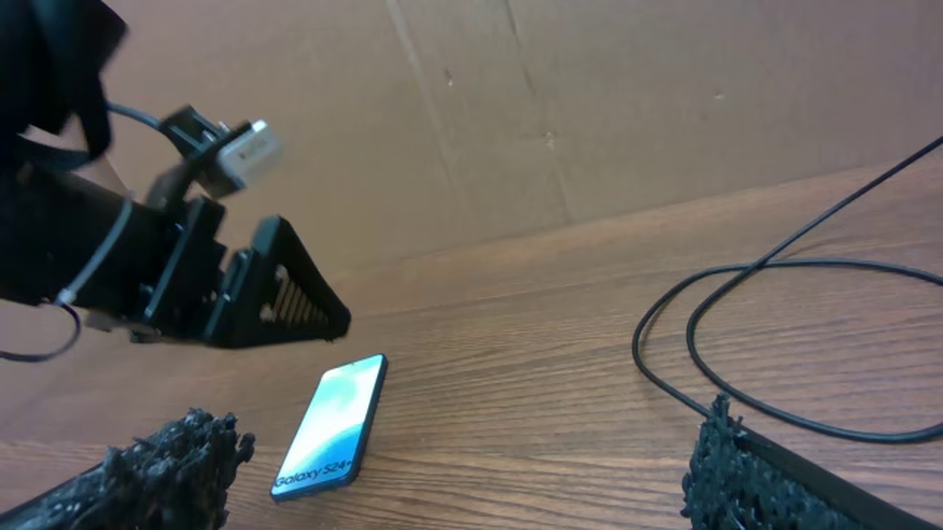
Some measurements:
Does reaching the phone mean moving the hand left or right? Left
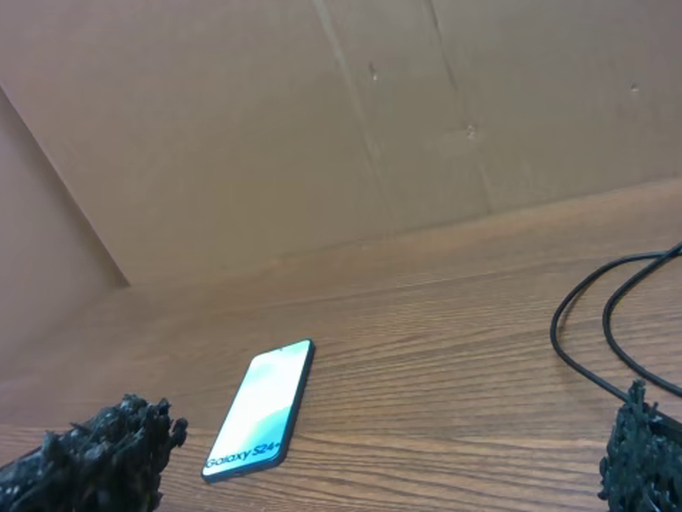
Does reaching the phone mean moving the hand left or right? Left
